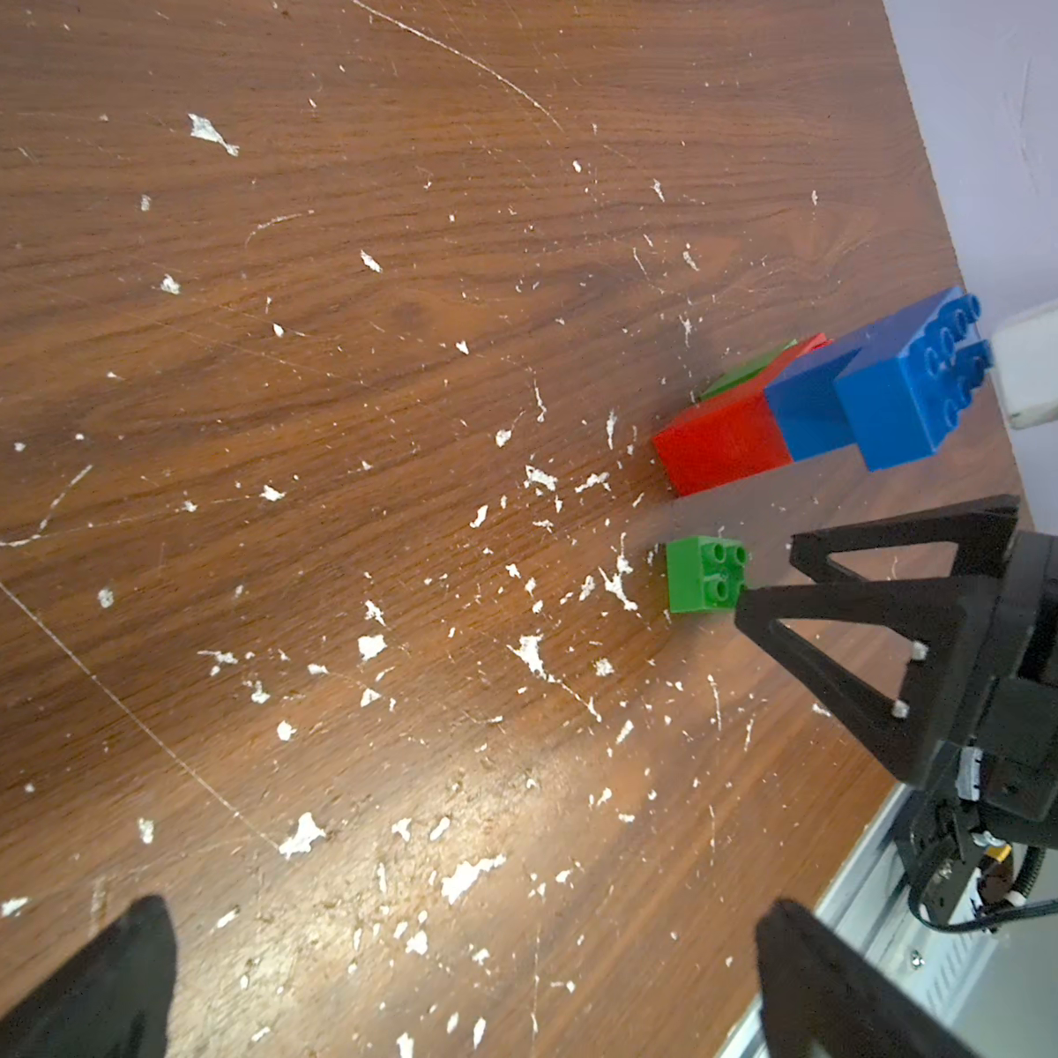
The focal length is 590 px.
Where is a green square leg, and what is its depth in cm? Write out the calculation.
Location: (702, 560)
Edge pixels: (666, 575), (743, 572)
Span in pixels = √((743 − 666)² + (575 − 572)²) = 77 px
Physical span ≈ 3.7 cm
Distance = focal length × physical span / span in pixels = 590 × 3.7 / 77 = 28.4 cm
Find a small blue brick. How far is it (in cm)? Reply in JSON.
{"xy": [908, 383], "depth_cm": 18.3}
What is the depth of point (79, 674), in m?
0.16
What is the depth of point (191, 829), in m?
0.17
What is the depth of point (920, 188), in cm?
52.3
